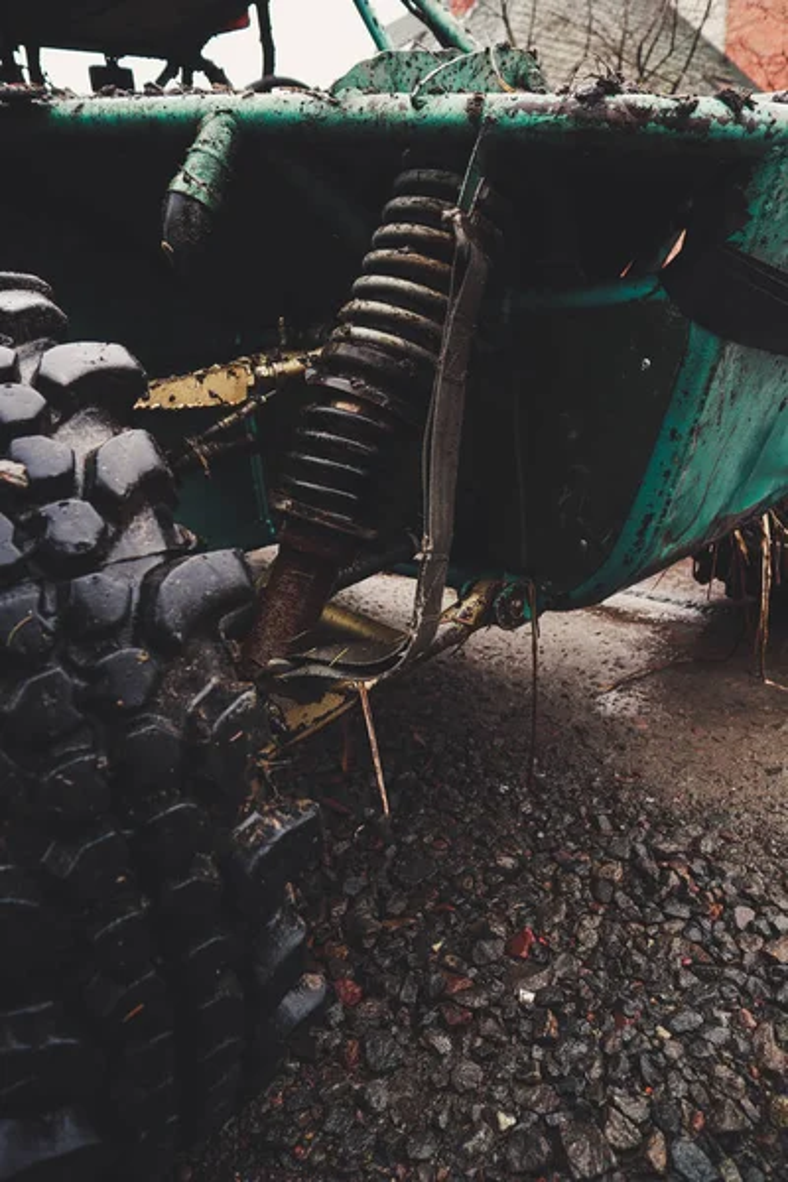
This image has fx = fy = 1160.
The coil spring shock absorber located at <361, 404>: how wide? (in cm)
10.7 cm.
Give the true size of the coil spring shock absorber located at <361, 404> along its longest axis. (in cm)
48.0 cm.
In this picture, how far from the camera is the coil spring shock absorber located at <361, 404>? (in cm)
104.4 cm.
